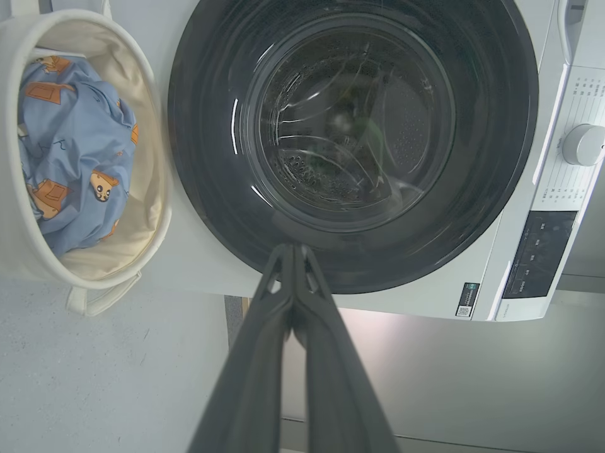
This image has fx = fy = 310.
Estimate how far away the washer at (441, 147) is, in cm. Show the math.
Actual size ≈ 61.9 cm
Edges: (169, 118), (599, 165)
Size in pixels = √((599 - 169)² + (165 - 118)²) = 433 px
Distance from the camera = focal length · actual size / size in pixels = 310 · 61.9 / 433 = 44.3 cm
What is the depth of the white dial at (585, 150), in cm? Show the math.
Actual size ≈ 5.8 cm
Edges: (585, 124), (585, 165)
Size in pixels = 165 - 124 = 41 px
Distance from the camera = focal length · actual size / size in pixels = 310 · 5.8 / 41 = 43.9 cm
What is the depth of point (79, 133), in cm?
31.0
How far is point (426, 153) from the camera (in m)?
0.449
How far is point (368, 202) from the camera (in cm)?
48.6
